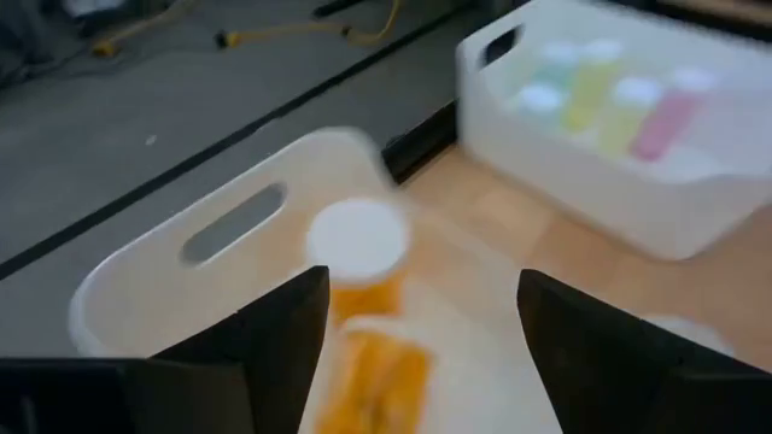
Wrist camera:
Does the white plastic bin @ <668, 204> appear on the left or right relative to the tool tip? right
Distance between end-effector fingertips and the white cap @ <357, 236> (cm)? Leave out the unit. 7.6
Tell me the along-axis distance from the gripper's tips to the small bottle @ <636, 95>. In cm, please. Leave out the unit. 16.8
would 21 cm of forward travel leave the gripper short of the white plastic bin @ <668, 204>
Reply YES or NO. NO
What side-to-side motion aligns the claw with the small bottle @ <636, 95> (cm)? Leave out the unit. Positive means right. 14.9
